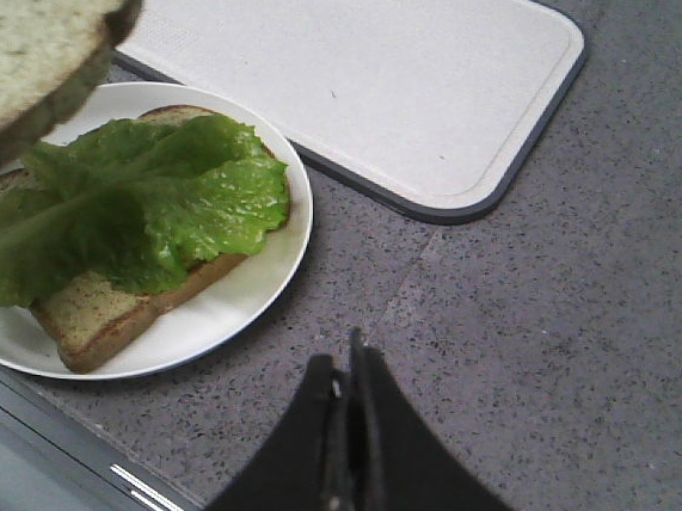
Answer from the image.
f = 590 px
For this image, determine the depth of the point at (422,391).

27.2 centimeters

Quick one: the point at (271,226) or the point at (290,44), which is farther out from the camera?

The point at (290,44)

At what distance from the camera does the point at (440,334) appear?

28.9 centimeters

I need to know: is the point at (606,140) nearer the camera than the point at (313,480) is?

No

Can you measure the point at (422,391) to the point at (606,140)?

22.0 centimeters

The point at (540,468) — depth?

25.6 centimeters

